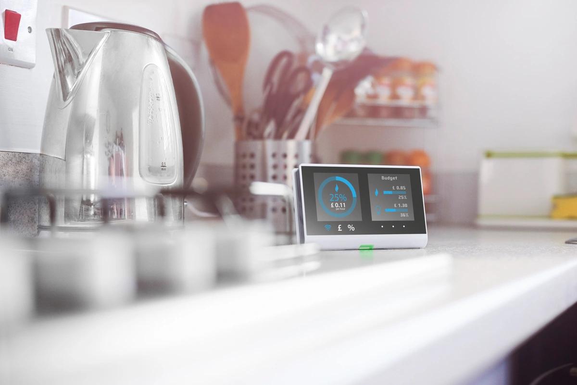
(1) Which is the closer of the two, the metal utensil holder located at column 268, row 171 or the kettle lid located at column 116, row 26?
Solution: The kettle lid.
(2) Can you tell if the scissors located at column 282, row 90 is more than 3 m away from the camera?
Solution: No.
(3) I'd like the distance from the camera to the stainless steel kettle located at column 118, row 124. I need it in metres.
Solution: Roughly 0.93 m.
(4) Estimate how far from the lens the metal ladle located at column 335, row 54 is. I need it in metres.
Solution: Roughly 1.33 m.
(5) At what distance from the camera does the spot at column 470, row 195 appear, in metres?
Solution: Roughly 1.70 m.
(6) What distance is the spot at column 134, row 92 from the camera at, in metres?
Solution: Roughly 0.94 m.
